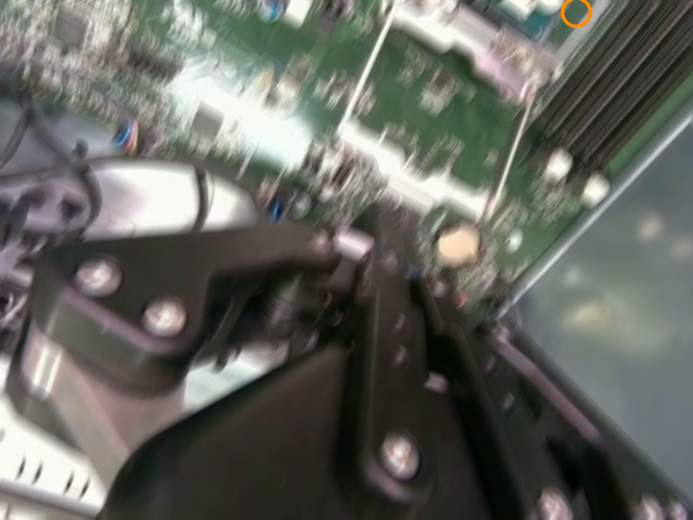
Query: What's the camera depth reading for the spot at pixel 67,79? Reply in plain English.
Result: 184 mm from the camera.
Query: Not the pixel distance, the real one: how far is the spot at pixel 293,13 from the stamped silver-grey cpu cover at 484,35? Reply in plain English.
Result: 68 mm
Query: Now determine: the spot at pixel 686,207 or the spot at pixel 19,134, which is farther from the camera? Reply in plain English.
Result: That's the spot at pixel 19,134.
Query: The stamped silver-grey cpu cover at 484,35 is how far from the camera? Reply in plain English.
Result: I'd say 163 mm.
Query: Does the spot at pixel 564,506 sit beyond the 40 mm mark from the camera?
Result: Yes
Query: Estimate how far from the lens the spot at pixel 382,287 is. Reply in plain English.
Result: That's 111 mm.
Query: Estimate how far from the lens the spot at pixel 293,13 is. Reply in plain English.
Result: Looks like 153 mm.
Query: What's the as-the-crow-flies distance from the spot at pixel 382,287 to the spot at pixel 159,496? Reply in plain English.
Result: It's about 70 mm.
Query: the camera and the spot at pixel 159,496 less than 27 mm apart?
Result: No
